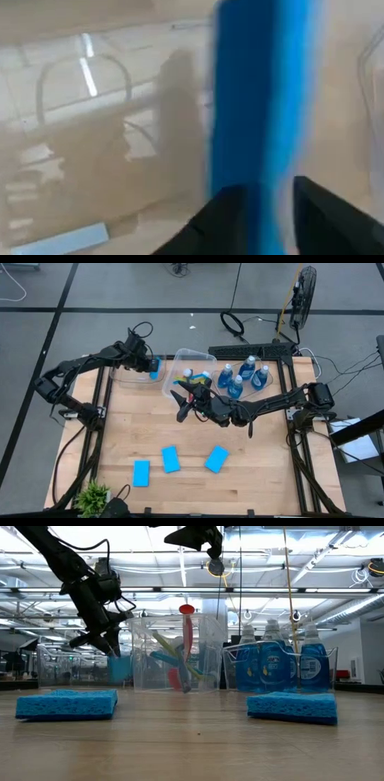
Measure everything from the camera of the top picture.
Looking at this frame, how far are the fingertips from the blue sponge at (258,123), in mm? roughly 23mm
